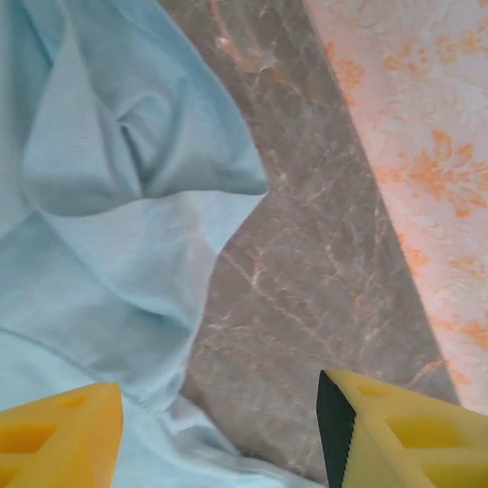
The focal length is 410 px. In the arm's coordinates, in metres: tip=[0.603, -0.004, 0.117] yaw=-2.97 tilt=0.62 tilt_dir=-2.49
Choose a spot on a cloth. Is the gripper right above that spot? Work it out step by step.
Cloth: pixel (60, 222)
Where the gripper would land: (99, 289)
Error right in the picture ≈ -0.016 m
Error up in the picture ≈ 0.032 m
Picture right, in the arm's axes = (cos(yaw), sin(yaw)) = (cos(-2.97), sin(-2.97)) = (-0.985, -0.171)
Picture up, in the arm's axes = (-sin(yaw), cos(yaw)) = (0.171, -0.985)
Move = error right * picture right + error up * picture up = -0.016 * (-0.985, -0.171) + 0.032 * (0.171, -0.985) = (0.021, -0.029) m
New position = tip + move = (0.603, -0.004) + (0.021, -0.029) = (0.624, -0.033) m
Length of the move = sqrt(0.021^2 + (-0.029)^2) = 0.036 m
Lined up (within 0.02 m)? 0.036 >= 0.02, so no
